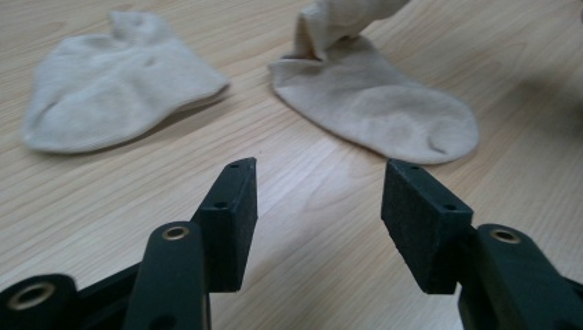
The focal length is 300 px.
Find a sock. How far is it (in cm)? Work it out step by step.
Position in the image: (116, 79)
Edge pixels: (23, 120), (185, 46)
Span in the image = √((185 − 23)² + (120 − 46)²) = 178 px
Real span ≈ 9.0 cm
Distance = focal length × real span / span in the image = 300 × 9.0 / 178 = 15.2 cm
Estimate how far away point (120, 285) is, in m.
0.063
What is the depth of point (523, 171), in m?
0.163
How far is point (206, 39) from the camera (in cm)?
21.2
